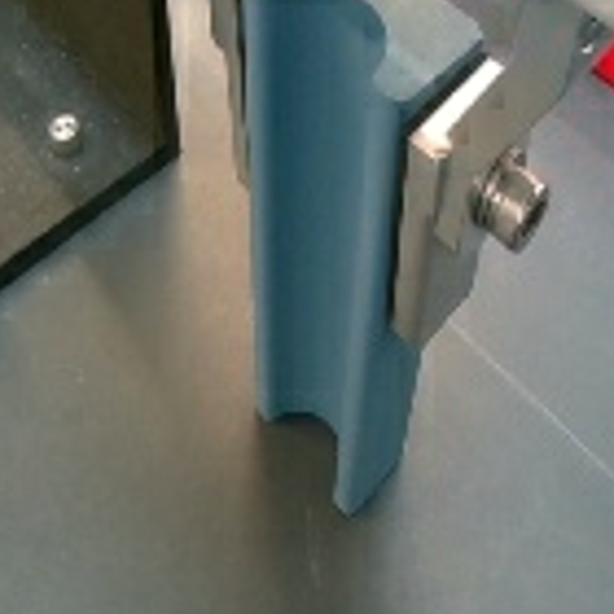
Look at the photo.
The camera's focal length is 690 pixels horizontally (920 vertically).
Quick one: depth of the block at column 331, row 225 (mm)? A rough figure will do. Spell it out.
one hundred fifty millimetres
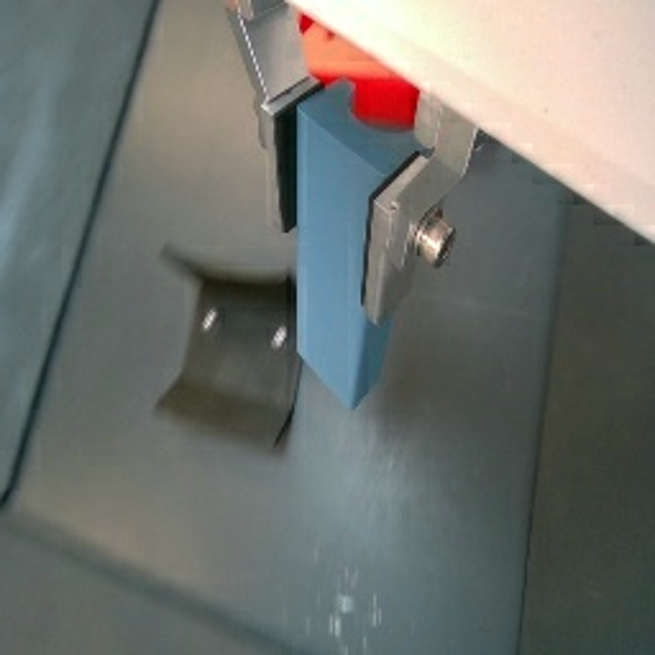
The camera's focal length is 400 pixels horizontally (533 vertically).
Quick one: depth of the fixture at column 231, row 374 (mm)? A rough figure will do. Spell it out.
three hundred eighty-two millimetres
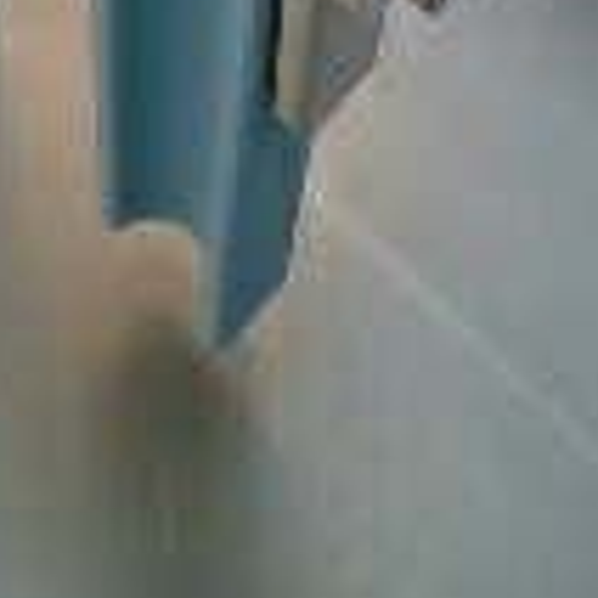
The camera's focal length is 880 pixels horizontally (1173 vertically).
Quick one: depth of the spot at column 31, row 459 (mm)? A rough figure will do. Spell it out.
one hundred ninety-three millimetres
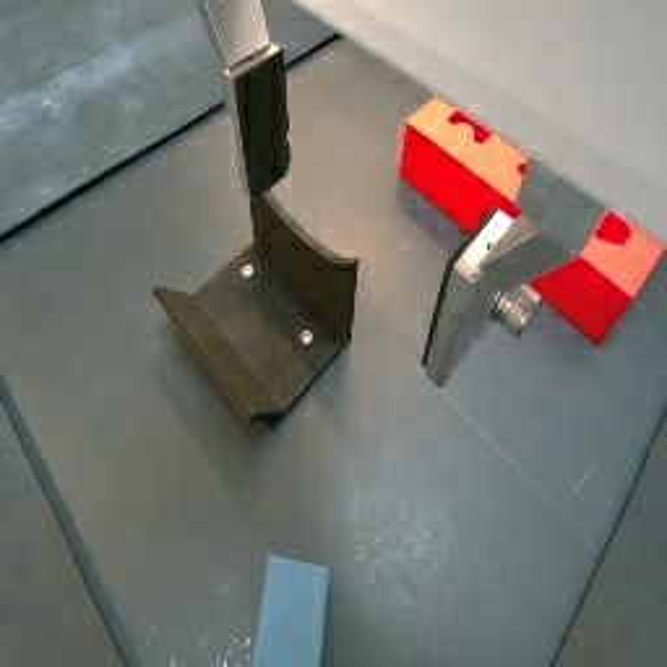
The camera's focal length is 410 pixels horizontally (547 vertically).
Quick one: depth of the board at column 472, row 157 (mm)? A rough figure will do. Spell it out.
three hundred seventy-six millimetres
